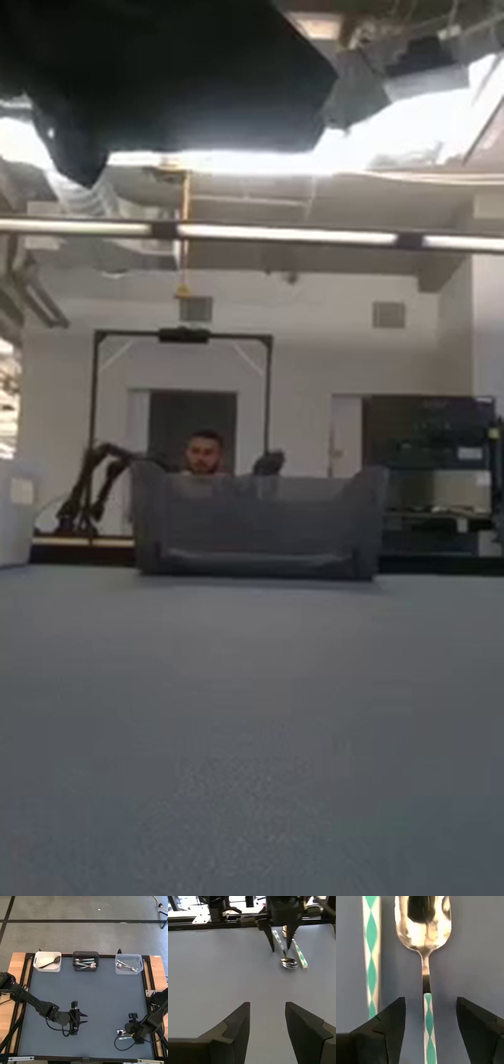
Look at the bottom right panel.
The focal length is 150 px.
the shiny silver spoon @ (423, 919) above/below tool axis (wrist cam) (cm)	up 6
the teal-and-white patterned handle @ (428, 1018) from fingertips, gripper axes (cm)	left 0, down 1, back 0
